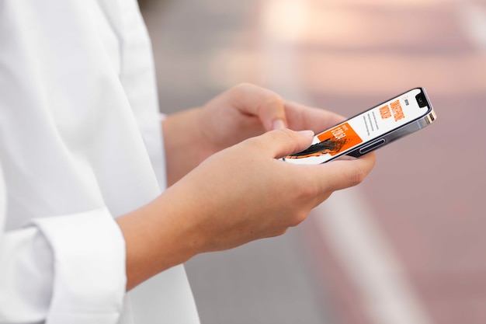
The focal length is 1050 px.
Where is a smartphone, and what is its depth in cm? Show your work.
Pixel: (369, 130)
Edge pixels: (286, 161), (430, 103)
Apparent span = √((430 − 286)² + (161 − 103)²) = 155 px
Real span ≈ 11.3 cm
Depth = focal length × real span / apparent span = 1050 × 11.3 / 155 = 76.5 cm
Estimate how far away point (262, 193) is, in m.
0.67
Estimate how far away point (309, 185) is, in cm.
68.7
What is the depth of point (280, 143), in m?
0.71
